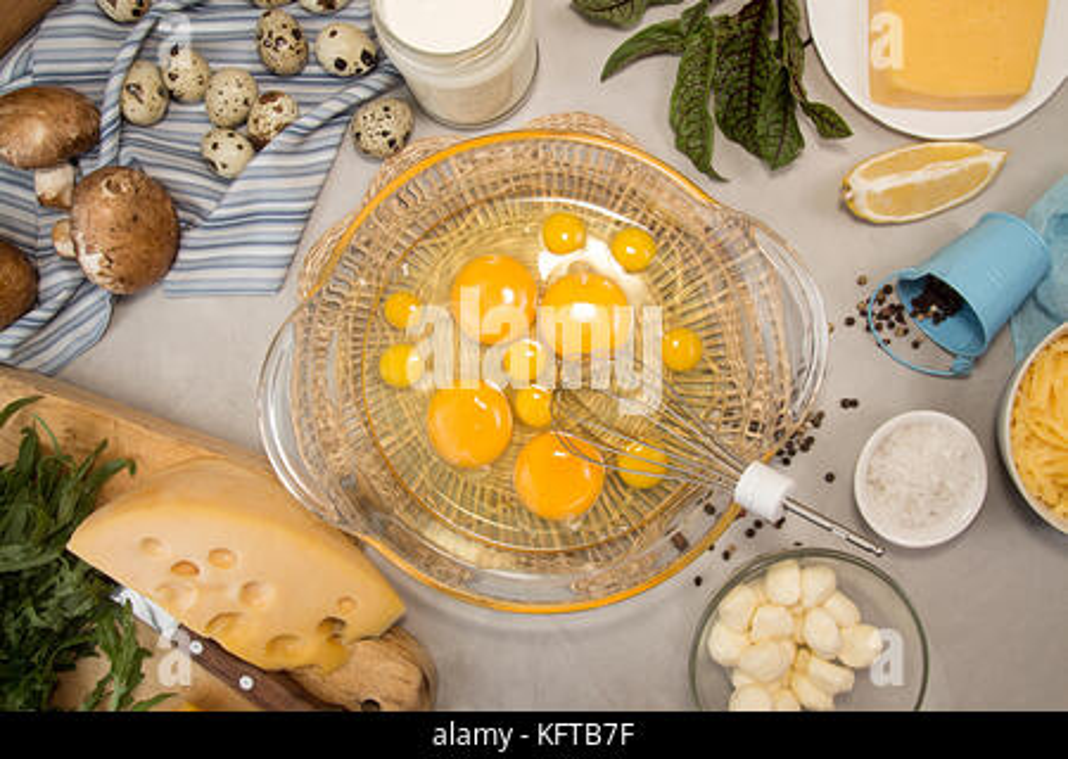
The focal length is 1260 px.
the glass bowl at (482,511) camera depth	61.4cm
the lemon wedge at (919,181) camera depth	61.3cm
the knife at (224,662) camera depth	59.1cm
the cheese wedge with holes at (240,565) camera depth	57.3cm
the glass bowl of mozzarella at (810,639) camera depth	57.7cm
